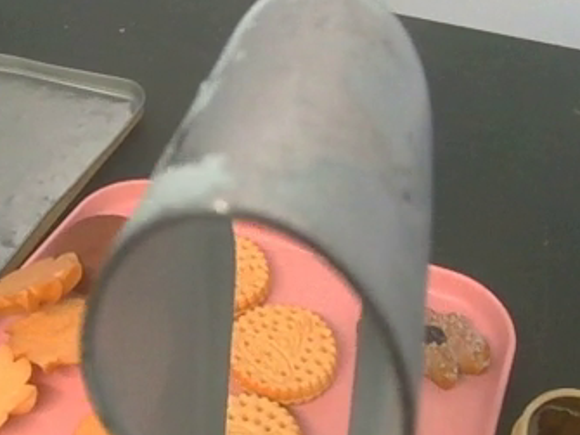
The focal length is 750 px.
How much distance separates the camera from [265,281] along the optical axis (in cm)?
34.6

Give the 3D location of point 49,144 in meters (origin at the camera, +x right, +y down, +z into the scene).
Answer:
(-0.141, -0.043, 0.428)

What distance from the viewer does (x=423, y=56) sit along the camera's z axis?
1.723ft

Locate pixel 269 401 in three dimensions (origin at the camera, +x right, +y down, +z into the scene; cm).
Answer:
(-0.9, 7.2, 30.1)

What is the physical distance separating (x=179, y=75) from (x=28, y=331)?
0.764 ft

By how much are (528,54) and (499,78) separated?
0.04 metres

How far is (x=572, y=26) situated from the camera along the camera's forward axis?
0.56 m

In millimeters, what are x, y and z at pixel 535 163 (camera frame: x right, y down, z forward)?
(141, -31, 440)

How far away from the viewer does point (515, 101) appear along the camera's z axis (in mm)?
486

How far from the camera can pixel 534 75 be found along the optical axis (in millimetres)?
511

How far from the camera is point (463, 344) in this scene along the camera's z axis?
32.8 cm

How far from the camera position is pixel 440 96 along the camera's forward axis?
48.8 centimetres

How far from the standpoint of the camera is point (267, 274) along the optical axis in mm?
351

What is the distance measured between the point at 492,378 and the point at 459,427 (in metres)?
0.03

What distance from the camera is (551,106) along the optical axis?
1.585ft

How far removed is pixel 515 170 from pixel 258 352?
20.1cm

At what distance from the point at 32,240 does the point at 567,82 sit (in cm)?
35.5
